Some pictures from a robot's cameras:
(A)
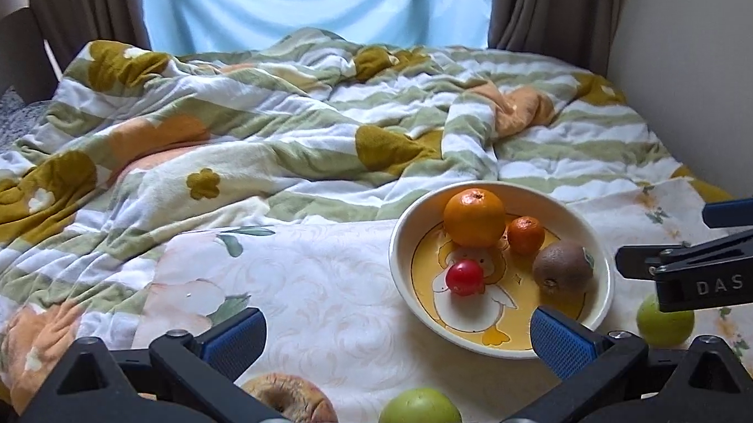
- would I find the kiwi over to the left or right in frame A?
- right
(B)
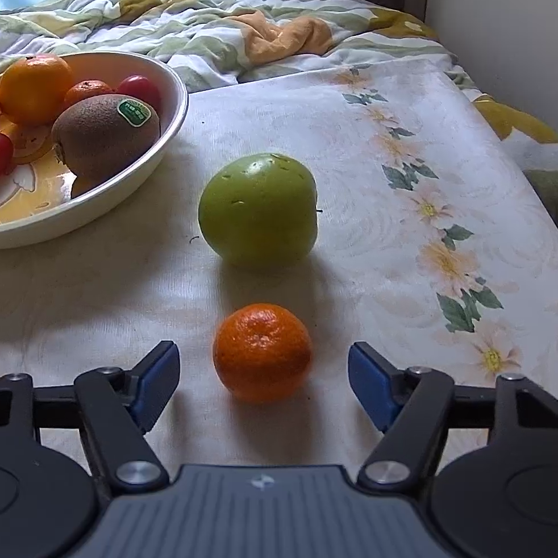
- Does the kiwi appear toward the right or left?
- left
